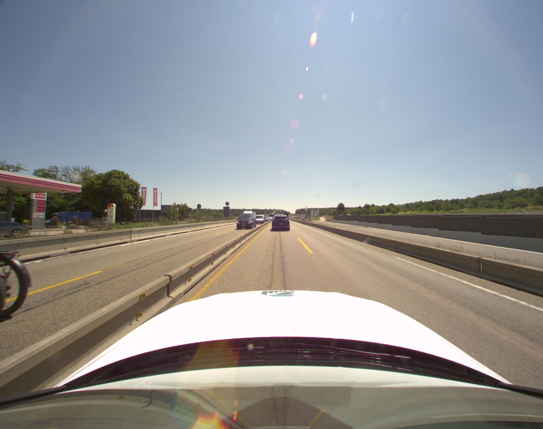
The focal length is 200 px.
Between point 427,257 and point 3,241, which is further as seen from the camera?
point 427,257

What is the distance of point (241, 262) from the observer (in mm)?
6709

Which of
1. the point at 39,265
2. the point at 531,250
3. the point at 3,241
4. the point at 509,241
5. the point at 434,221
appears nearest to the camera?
the point at 3,241

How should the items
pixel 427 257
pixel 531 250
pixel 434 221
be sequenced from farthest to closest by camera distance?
pixel 434 221 > pixel 531 250 > pixel 427 257

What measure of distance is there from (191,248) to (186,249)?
25cm

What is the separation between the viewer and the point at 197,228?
74.0 feet

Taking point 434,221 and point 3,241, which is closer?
point 3,241

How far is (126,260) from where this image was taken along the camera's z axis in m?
7.28

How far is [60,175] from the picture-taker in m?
46.9

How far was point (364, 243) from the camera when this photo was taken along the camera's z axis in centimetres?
1171

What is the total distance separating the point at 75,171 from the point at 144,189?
20.4m

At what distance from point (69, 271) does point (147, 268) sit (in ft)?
11.9

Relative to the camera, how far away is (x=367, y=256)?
7.50 meters

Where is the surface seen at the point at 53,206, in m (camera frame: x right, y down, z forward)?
(-46.99, -1.50, 43.02)

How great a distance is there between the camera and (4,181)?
16.1 metres

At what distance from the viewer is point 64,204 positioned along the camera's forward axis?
146ft

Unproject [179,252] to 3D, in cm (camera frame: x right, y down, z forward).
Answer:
(-419, 167, 884)

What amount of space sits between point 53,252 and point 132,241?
11328 mm

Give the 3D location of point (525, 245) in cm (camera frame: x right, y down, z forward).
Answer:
(3758, 476, 3055)

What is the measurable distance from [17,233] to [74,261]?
69 centimetres

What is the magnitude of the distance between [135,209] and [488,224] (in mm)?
66949

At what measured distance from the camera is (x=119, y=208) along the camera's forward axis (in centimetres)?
4096

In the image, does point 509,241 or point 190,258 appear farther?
point 509,241
